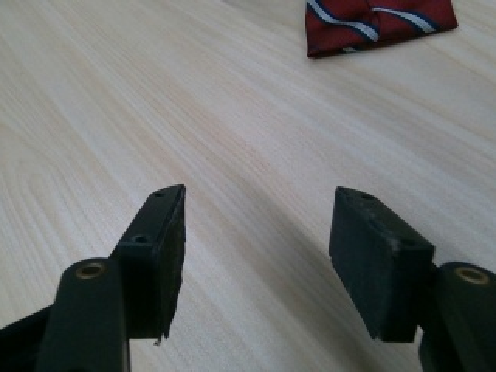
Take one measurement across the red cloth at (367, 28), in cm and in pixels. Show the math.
True span ≈ 6.2 cm
Opposite edges: (307, 28), (453, 28)
Apparent span = 453 - 307 = 146 px
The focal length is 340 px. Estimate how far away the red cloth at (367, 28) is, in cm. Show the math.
Depth = focal length × true span / apparent span = 340 × 6.2 / 146 = 14.4 cm
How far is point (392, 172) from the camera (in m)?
0.134
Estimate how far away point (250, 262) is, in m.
0.138
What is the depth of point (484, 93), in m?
0.134
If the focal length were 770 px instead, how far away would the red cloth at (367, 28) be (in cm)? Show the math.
Depth = focal length × true span / apparent span = 770 × 6.2 / 146 = 32.7 cm
